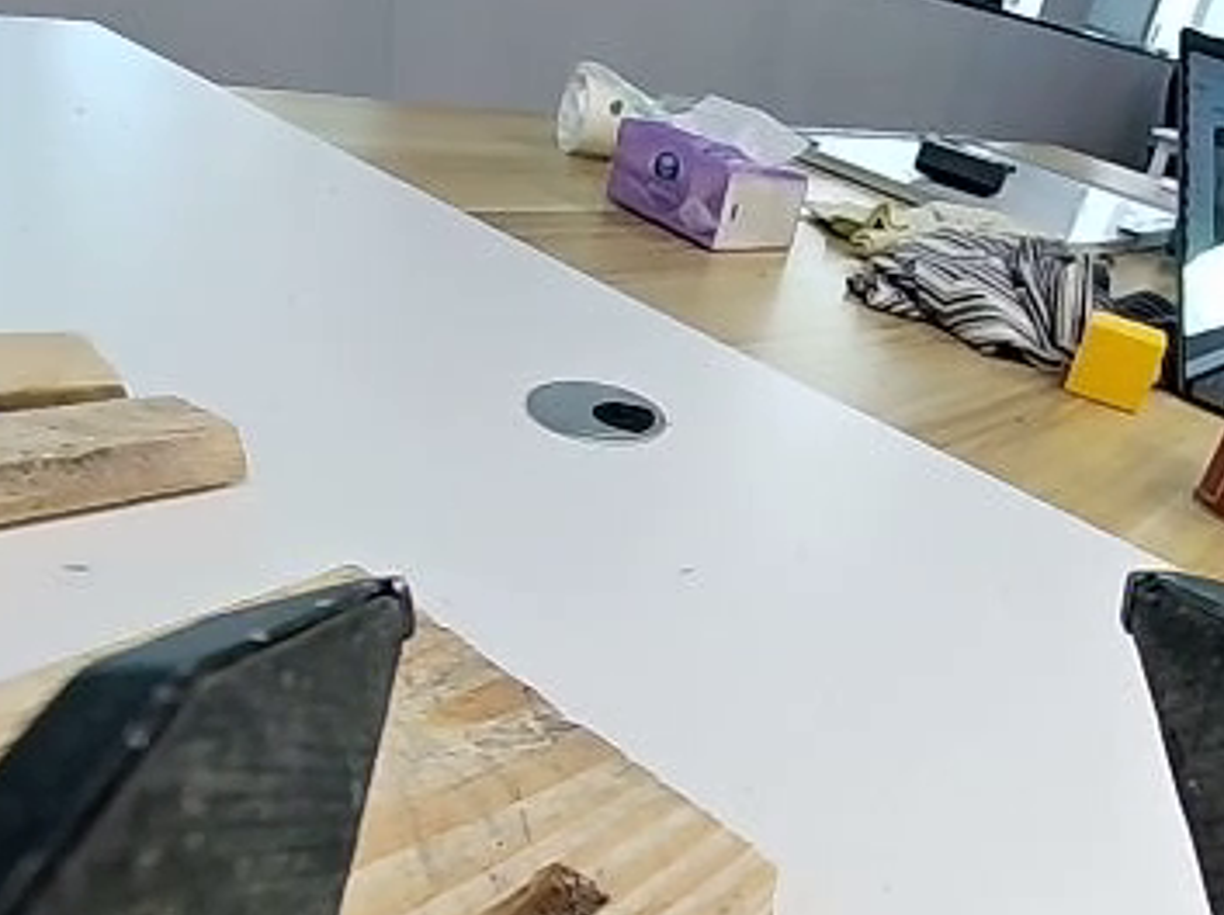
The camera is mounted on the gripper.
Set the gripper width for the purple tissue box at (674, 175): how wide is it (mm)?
About 67 mm.
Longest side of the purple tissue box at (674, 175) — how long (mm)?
It measures roughly 150 mm.
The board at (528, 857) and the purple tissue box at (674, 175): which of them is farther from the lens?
The purple tissue box is the farther one.
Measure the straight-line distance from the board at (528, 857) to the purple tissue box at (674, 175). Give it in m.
Around 0.696 m, point to point.
